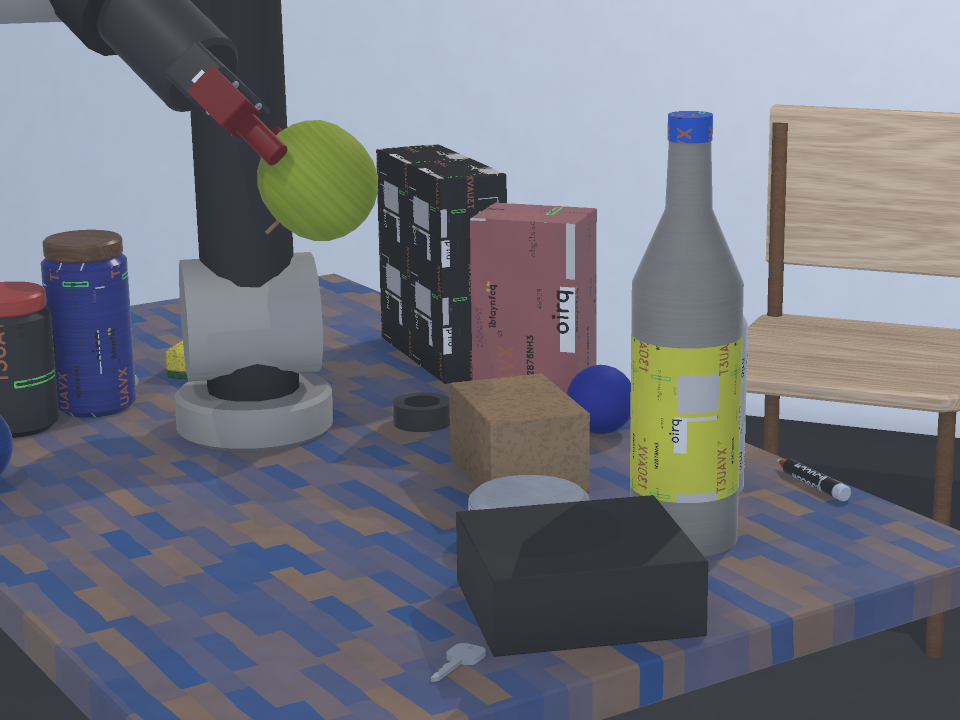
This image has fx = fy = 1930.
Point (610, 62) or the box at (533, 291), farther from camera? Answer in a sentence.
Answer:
My answer is point (610, 62).
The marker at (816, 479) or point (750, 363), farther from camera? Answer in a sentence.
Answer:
My answer is point (750, 363).
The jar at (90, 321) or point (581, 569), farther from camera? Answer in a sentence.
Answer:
My answer is the jar at (90, 321).
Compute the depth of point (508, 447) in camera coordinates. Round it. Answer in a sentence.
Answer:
Point (508, 447) sits about 5 ft away.
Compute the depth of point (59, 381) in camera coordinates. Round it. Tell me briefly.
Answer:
Maybe 5 ft.
